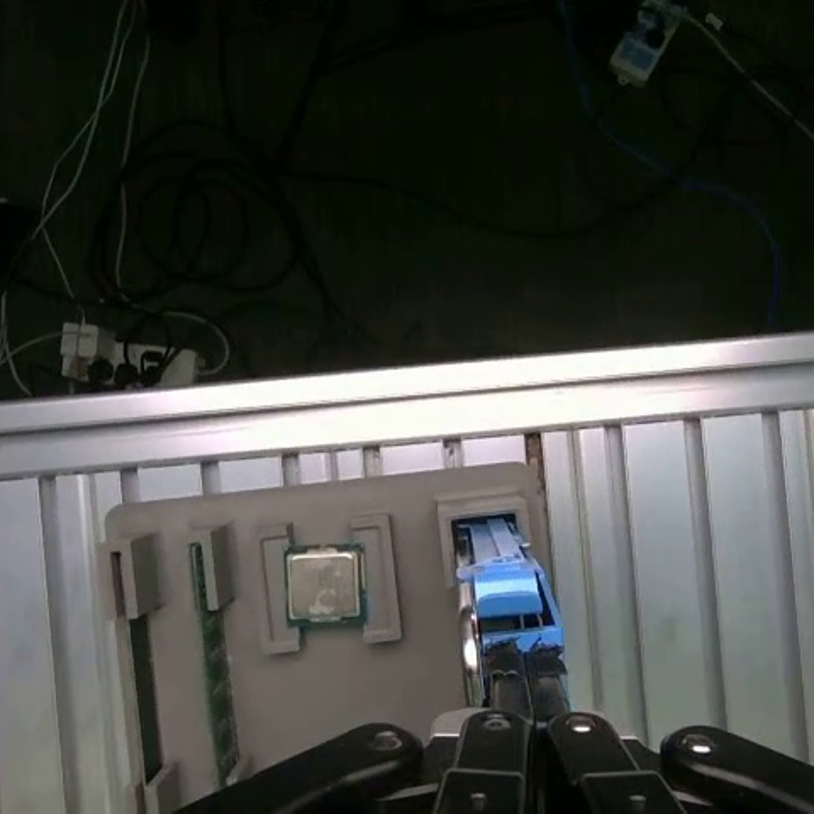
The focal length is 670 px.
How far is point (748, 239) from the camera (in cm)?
115.8
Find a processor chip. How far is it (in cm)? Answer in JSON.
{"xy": [324, 580], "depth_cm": 30.5}
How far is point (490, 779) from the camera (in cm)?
9.2
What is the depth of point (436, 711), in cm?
31.6
